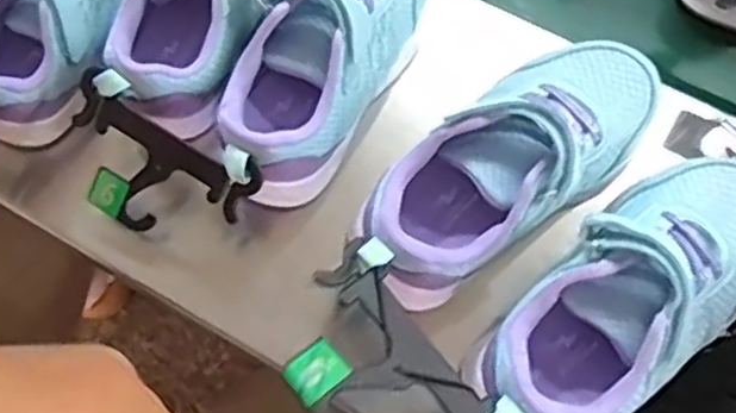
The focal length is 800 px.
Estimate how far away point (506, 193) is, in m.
0.356
